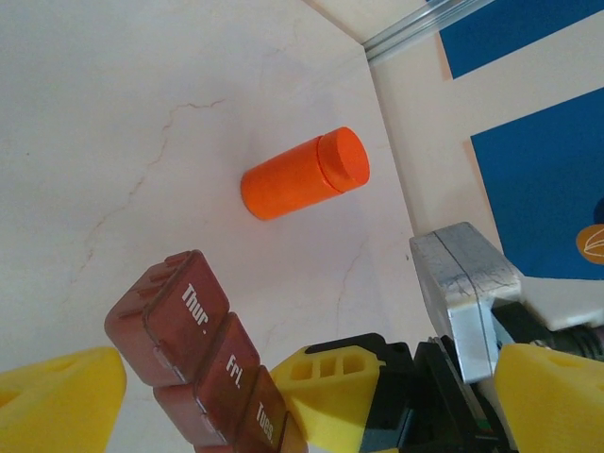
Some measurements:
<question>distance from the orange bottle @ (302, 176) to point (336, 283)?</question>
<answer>6.6in</answer>
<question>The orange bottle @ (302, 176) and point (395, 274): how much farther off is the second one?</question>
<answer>10.2in</answer>
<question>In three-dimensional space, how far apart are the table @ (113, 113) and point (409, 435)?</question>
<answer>10.7in</answer>
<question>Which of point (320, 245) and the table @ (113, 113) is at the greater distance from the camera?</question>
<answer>point (320, 245)</answer>
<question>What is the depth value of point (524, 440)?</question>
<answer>3.1in</answer>
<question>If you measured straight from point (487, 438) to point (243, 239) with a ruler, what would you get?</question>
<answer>9.5in</answer>
